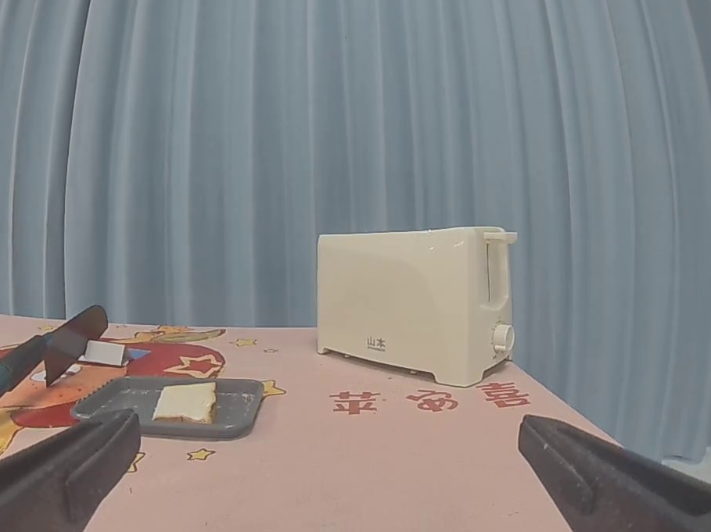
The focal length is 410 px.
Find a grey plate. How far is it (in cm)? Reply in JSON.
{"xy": [241, 397], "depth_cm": 36.4}
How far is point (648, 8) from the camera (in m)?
1.17
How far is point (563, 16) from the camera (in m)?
1.20
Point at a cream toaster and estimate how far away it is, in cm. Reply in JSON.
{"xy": [413, 301], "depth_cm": 42.2}
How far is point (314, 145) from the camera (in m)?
1.19
